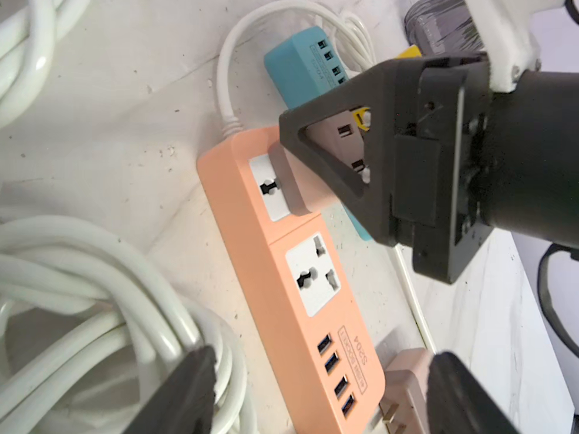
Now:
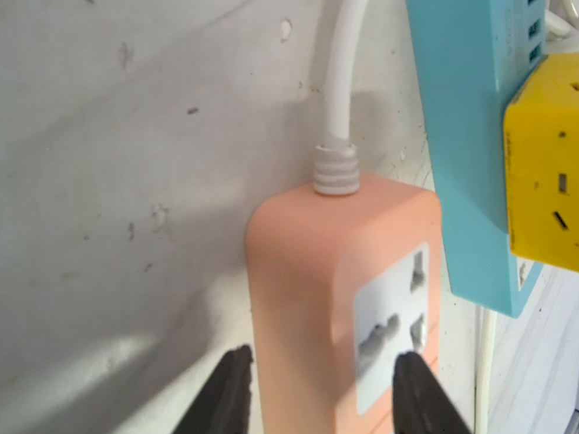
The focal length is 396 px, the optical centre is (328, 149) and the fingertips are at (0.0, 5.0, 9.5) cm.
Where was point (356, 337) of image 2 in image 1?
[256, 181]
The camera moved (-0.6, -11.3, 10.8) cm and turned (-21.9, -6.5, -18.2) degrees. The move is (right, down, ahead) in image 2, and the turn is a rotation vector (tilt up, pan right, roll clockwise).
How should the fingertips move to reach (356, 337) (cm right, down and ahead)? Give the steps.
Match in image 1: (256, 181)
Lens distortion: small
Without the rotation = (256, 181) rotated by (21.9, 6.5, 18.2) degrees = (317, 11)
Disparity in y = 11 - 337 = -326 px
Pixels from centre = 11 - 149 = -138 px
Depth = (focal length * move down - pixels from centre * move ahead) / disparity = (396 * (-11.3) - (-138) * 10.8) / (-326) = (-4474.8 - (-1490.4)) / (-326) = -2984.4 / (-326) = 9.2 cm
Right of the camera: about 0.7 cm
Down from the camera: about 4.1 cm
From the fingertips = (right, down, depth) - fingertips = (0.7, 4.1, 9.2) - (0.0, 5.0, 9.5) = (0.7, -0.9, -0.3) cm
Between the fingers? maybe
